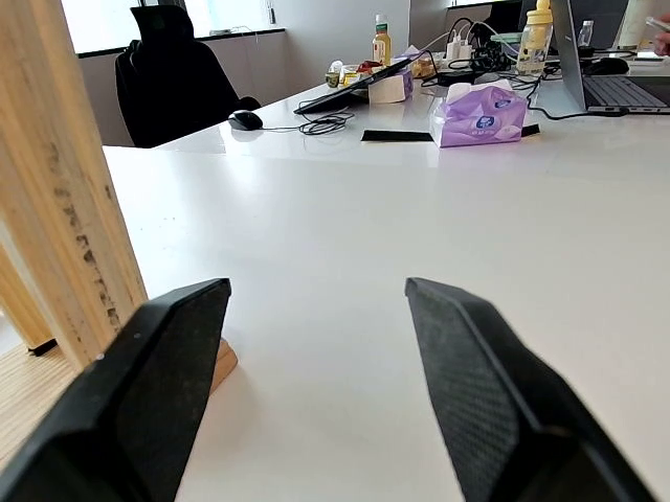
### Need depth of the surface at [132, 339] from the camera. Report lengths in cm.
6.6 cm

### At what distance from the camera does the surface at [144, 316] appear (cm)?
7.2 cm

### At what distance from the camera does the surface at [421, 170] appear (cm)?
45.4 cm

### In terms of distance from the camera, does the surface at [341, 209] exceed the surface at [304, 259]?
yes

